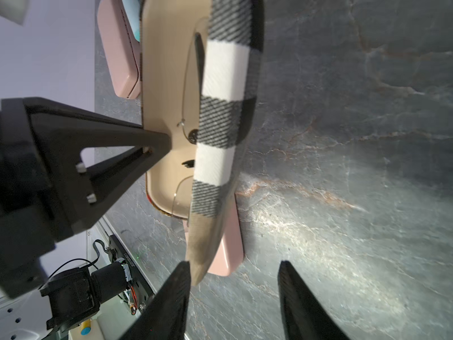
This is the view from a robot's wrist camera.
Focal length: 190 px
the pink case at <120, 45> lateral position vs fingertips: 16.8 centimeters left.
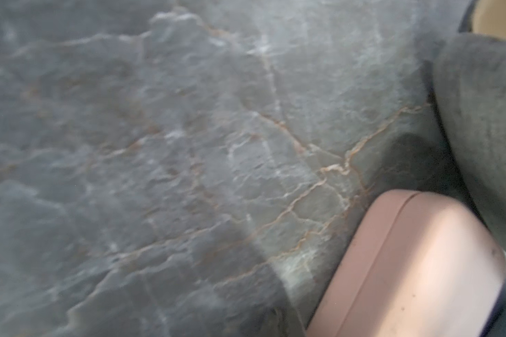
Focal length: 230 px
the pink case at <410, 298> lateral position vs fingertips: 4.7 centimeters right.
